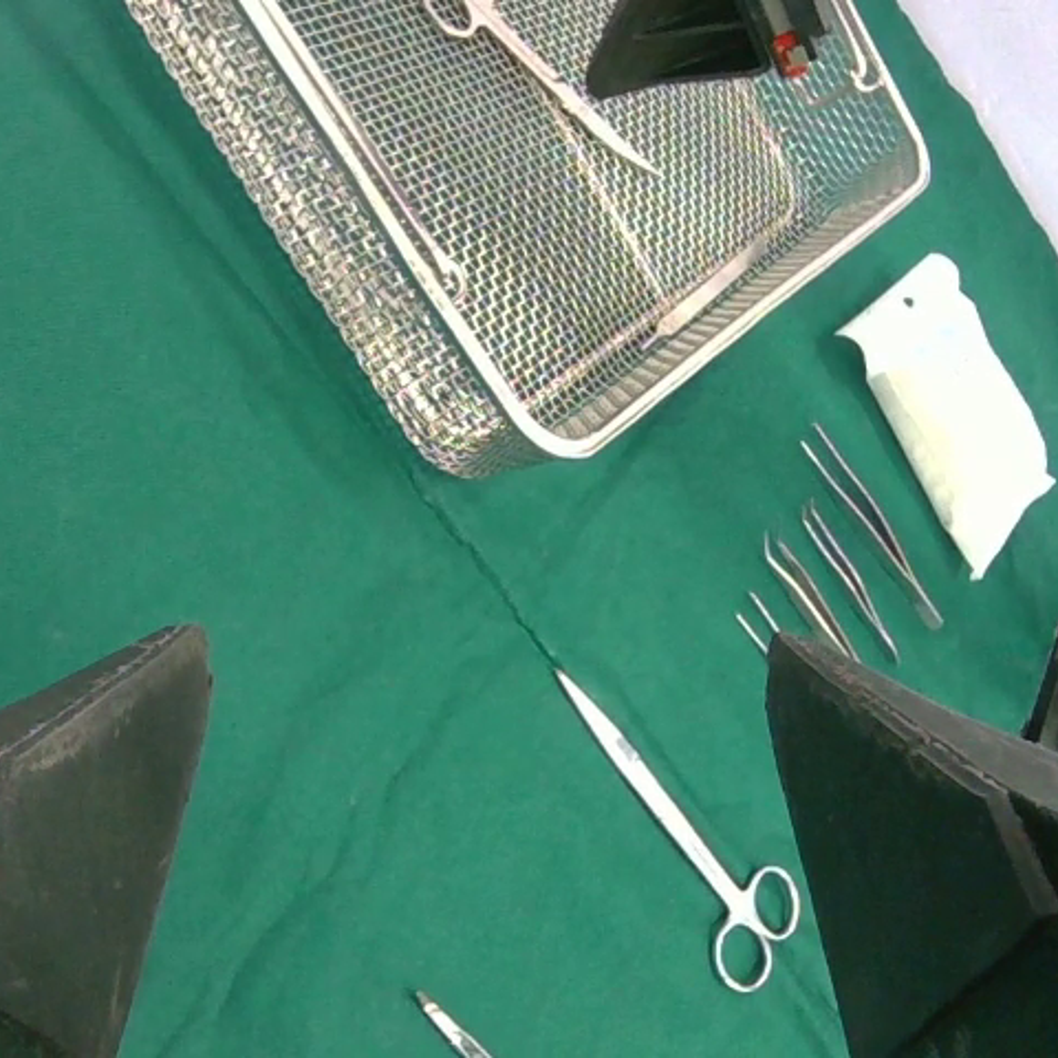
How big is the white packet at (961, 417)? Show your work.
Physical span: about 15.2 cm
Edges: (893, 290), (1017, 521)
Apparent span = sqrt((1017 - 893)^2 + (521 - 290)^2) = 262 px
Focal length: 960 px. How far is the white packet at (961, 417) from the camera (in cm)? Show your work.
Depth = focal length * physical span / apparent span = 960 * 15.2 / 262 = 55.7 cm
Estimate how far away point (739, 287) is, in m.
0.482
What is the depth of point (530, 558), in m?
0.377
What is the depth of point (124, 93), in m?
0.323
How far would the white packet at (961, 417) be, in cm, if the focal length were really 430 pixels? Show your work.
Depth = focal length * physical span / apparent span = 430 * 15.2 / 262 = 24.9 cm
